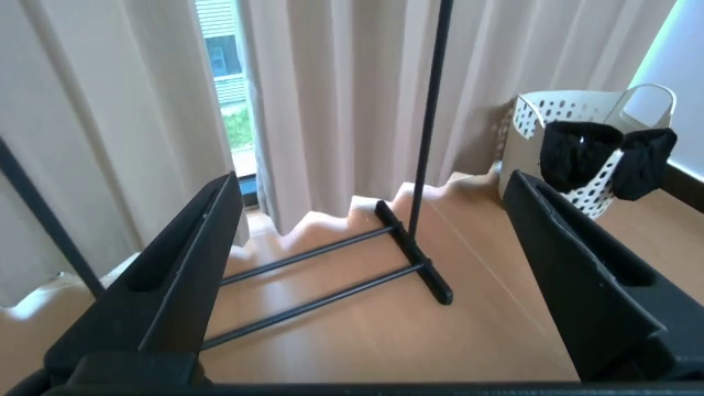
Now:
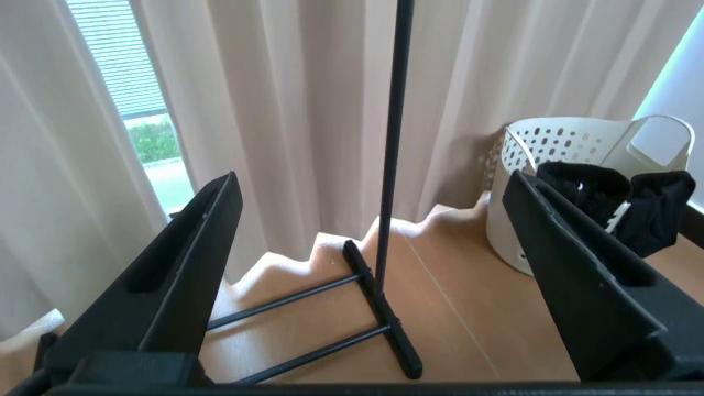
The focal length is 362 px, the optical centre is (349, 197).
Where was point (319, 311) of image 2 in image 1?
[359, 257]
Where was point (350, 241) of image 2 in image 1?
[381, 201]
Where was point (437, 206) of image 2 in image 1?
[455, 173]
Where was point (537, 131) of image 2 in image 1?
[542, 103]
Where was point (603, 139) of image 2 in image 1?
[600, 108]
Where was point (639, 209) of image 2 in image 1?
[631, 158]
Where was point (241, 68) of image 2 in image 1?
[306, 40]
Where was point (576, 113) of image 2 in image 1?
[576, 87]
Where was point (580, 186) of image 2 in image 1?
[581, 139]
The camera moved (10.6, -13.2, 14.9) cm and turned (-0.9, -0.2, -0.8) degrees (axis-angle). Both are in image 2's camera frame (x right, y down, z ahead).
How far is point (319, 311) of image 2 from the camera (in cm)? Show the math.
Same point in image 1: (359, 257)
Lens distortion: small
With the camera's turn undone = (359, 257) rotated by (0.9, 0.2, 0.8) degrees = (359, 251)
Parallax in y = 251 − 311 = -60 px
Pixels from centre = 251 − 197 = 54 px
Depth = (focal length × move down − pixels from centre × move ahead) / parallax = (362 × (-13.2) − 54 × 14.9) / (-60) = (-4778.4 − 804.6) / (-60) = -5583 / (-60) = 93.0 cm
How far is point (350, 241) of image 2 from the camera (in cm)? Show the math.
Same point in image 1: (381, 201)
Lens distortion: small
With the camera's turn undone = (381, 201) rotated by (0.9, 0.2, 0.8) degrees = (382, 196)
Parallax in y = 196 − 241 = -45 px
Pixels from centre = 196 − 197 = -1 px
Depth = (focal length × move down − pixels from centre × move ahead) / parallax = (362 × (-13.2) − (-1) × 14.9) / (-45) = (-4778.4 − (-14.9)) / (-45) = -4763.5 / (-45) = 105.9 cm
